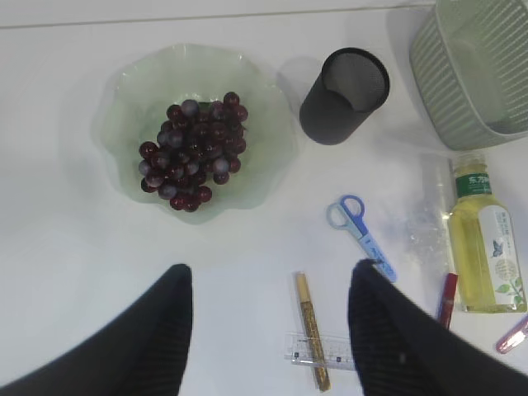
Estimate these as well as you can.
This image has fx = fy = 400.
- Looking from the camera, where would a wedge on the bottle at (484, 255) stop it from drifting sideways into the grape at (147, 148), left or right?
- Left.
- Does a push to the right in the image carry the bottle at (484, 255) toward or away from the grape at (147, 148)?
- Away from.
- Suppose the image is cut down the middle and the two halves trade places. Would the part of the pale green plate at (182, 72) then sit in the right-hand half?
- Yes.
